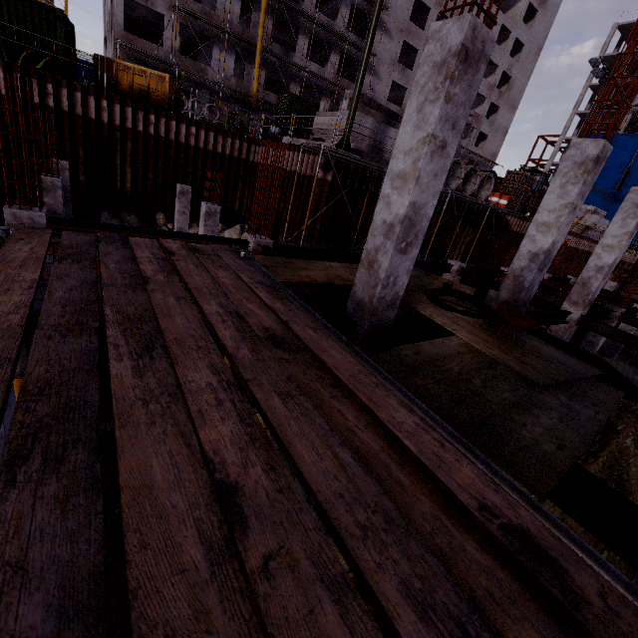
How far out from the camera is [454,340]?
5734mm

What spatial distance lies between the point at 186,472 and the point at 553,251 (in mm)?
9341

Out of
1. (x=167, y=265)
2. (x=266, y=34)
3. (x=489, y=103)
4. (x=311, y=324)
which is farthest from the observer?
(x=489, y=103)

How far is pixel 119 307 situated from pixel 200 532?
104 centimetres

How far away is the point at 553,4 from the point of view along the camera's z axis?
46.6m

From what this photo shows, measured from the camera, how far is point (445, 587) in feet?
2.10

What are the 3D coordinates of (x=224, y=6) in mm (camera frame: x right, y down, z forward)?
(-8135, -26987, 27547)

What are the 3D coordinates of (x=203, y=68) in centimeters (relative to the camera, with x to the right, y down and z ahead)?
(-1043, -2272, 2891)

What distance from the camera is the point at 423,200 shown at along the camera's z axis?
462 cm

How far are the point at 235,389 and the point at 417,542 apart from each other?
2.11 feet

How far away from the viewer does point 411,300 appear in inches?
284

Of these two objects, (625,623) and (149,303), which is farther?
(149,303)

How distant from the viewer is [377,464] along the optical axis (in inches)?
36.3

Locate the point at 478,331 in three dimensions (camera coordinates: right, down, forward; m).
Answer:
(3.19, 0.25, 6.35)

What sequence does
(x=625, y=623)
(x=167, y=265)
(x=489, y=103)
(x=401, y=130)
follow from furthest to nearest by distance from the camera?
(x=489, y=103) → (x=401, y=130) → (x=167, y=265) → (x=625, y=623)

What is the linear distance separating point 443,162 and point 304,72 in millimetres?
37447

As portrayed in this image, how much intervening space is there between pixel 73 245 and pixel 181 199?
16622mm

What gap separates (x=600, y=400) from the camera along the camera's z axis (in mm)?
4906

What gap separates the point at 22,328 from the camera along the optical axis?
1075 millimetres

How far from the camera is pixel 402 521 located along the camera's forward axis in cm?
75

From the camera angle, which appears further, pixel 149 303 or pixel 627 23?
pixel 627 23

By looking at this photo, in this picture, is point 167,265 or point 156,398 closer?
point 156,398

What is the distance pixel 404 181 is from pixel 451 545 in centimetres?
461
